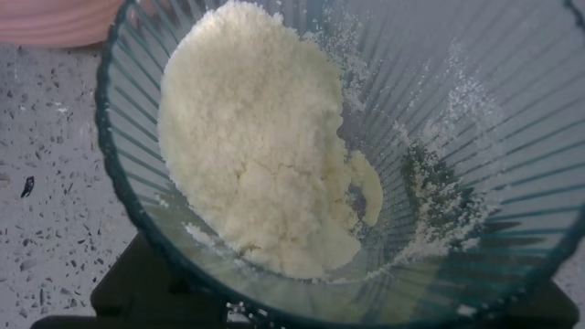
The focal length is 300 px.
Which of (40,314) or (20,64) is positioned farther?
(20,64)

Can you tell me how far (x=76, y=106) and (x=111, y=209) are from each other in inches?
2.43

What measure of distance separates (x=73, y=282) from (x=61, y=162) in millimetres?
63

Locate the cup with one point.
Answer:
[512, 119]

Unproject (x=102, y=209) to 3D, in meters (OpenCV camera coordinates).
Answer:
(-0.099, 0.022, 0.155)

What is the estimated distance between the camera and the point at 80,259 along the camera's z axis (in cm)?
14.9

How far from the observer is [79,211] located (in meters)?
0.15

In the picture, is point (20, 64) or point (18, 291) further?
point (20, 64)

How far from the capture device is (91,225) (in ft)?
0.50

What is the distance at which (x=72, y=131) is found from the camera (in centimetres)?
16.0

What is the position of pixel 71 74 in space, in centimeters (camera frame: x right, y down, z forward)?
(-12.3, -5.3, 16.6)

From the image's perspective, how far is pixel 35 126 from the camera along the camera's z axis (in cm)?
15.8

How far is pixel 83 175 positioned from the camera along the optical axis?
0.16 metres

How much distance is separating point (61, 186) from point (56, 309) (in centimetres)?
6.0

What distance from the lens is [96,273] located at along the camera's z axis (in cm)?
14.9

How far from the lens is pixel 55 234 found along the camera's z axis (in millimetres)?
150
